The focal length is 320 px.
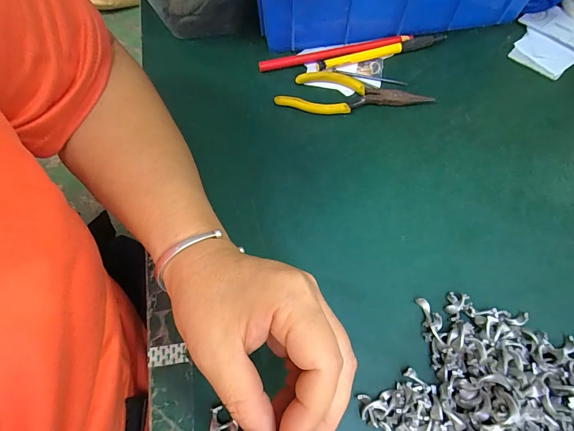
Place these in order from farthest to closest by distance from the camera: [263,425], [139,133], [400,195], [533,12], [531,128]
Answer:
[533,12]
[531,128]
[400,195]
[139,133]
[263,425]

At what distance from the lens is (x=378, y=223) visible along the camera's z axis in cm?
26.3

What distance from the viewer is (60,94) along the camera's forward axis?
195 mm

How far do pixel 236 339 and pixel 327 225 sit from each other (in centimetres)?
13.4

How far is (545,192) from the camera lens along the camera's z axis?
0.888ft

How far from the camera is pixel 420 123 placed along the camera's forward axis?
303 millimetres

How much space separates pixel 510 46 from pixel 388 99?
15.5 cm

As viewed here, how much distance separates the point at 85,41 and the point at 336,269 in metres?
0.227

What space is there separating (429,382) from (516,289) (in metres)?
0.099

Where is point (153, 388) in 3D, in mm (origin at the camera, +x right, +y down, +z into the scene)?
(-89, 115, 215)

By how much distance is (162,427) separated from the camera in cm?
20.7

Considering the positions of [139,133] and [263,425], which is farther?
[139,133]

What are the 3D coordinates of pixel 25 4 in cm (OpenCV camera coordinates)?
(-13.2, -10.7, 16.4)

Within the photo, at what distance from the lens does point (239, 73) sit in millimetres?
333

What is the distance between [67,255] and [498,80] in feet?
1.295

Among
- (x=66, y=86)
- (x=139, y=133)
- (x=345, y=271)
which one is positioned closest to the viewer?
(x=66, y=86)

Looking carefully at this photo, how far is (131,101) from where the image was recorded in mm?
232

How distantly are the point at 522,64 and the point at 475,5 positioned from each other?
0.076 metres

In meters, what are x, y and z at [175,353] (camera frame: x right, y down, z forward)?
(-0.077, 0.096, 0.224)

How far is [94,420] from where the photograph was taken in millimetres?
203

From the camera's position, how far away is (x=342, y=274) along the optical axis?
24.6cm

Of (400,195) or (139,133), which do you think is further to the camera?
(400,195)

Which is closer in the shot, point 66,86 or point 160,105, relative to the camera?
point 66,86
